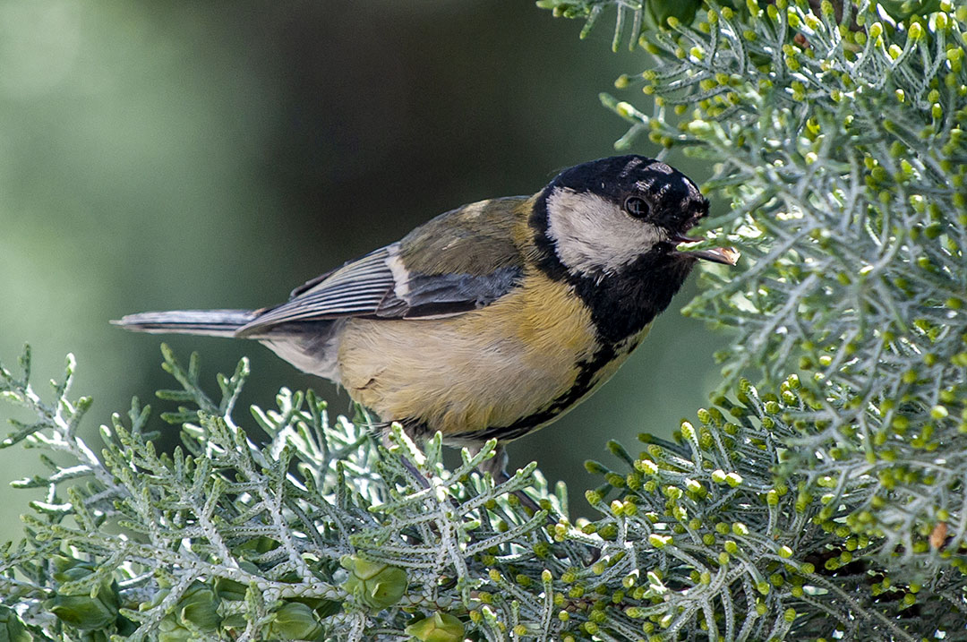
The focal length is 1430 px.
In camera coordinates, the great tit at 486,305 has a depth of 30.9 centimetres.
Along its longest axis, the great tit at 486,305 measures 13.2 centimetres.
The great tit at 486,305 measures 5.0 centimetres across.
